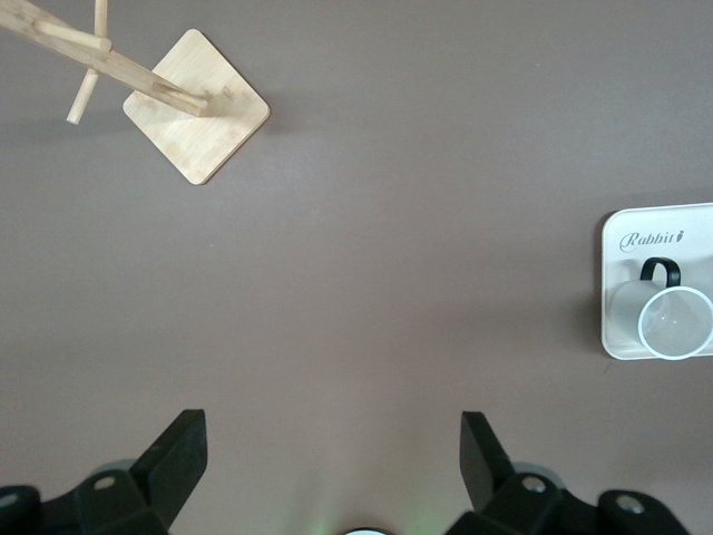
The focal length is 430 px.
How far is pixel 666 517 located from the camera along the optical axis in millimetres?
93

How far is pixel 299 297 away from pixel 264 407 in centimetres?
19.1

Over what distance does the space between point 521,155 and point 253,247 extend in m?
0.415

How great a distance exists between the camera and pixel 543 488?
10.3cm

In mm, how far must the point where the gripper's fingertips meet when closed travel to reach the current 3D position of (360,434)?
560

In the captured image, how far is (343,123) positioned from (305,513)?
627 mm

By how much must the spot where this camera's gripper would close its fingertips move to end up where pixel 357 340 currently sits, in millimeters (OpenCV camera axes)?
(6, 43, 502)

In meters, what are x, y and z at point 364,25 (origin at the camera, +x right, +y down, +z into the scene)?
(0.007, -0.346, 0.600)

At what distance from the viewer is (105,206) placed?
26.10 inches

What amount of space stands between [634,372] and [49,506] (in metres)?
0.737

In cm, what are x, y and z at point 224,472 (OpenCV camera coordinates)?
(-22.6, 33.2, 71.4)

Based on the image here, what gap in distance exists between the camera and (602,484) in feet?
2.212

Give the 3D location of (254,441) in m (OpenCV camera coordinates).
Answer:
(-0.172, 0.277, 0.703)

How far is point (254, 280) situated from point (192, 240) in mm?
114

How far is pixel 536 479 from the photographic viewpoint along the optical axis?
0.348 ft

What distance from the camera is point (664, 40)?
1.897 feet

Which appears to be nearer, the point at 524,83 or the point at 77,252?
the point at 524,83

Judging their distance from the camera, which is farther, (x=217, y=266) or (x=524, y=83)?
(x=217, y=266)

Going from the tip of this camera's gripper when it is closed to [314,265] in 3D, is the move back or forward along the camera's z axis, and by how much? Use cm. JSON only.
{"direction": "forward", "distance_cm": 49.0}

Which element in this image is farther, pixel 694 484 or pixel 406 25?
pixel 694 484

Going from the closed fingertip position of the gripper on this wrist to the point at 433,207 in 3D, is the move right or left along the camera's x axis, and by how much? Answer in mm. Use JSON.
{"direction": "right", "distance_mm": 118}

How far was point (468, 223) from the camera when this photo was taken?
0.631 metres

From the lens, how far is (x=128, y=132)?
0.644 meters

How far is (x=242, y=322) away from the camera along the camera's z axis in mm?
675

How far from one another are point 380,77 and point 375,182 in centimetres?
14.6
